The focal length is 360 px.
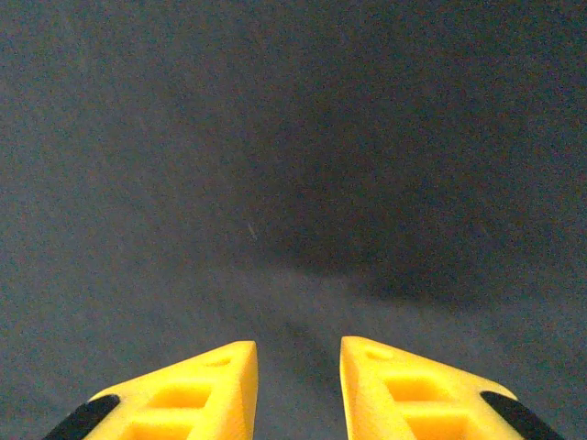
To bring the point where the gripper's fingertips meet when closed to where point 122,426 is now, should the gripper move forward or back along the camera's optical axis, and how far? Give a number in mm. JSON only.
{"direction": "back", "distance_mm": 37}

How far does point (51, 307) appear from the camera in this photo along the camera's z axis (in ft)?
0.480

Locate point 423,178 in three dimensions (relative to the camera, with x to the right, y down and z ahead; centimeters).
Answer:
(3.6, -1.2, 10.1)

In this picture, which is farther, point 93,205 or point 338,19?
point 93,205

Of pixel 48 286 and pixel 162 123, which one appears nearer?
pixel 162 123

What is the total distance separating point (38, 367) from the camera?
0.158m

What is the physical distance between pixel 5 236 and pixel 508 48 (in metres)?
0.184

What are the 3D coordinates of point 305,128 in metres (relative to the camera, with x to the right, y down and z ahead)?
(0.003, -0.027, 0.105)

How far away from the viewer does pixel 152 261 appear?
12.9 cm

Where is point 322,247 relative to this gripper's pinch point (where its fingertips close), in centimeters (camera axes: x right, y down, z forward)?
(0.8, -2.7, 2.0)

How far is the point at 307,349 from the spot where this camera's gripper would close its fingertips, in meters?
0.033

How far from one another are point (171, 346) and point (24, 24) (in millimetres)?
122

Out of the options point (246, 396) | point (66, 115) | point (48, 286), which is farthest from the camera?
point (48, 286)

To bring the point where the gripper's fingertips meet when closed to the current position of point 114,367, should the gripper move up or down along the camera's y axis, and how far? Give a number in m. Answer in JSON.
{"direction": "down", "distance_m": 0.026}

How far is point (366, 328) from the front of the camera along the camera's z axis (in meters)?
0.117

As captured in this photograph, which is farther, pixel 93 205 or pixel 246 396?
pixel 93 205

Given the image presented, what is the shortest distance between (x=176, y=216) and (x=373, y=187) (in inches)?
2.61

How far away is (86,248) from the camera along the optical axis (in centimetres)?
13.4

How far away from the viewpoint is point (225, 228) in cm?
11.9

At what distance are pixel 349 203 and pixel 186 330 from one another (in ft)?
0.257

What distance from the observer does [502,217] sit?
0.325ft

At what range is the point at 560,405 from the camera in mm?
110

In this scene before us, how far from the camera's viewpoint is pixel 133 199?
12.4 cm

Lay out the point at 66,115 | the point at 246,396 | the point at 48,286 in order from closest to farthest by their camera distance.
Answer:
the point at 246,396 → the point at 66,115 → the point at 48,286

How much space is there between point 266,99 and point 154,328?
0.095 meters

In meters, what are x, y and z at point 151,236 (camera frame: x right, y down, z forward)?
(-0.051, 0.006, 0.126)

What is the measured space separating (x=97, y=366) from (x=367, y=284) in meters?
0.119
